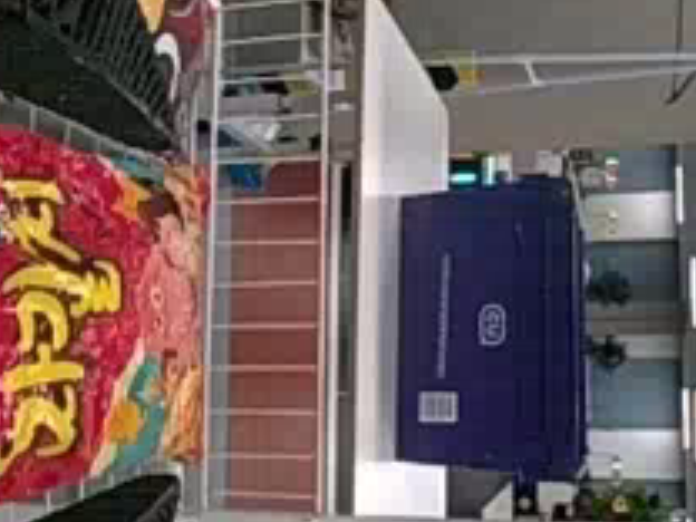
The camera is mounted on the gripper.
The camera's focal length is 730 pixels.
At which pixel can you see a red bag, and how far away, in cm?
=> (21,319), 28 cm
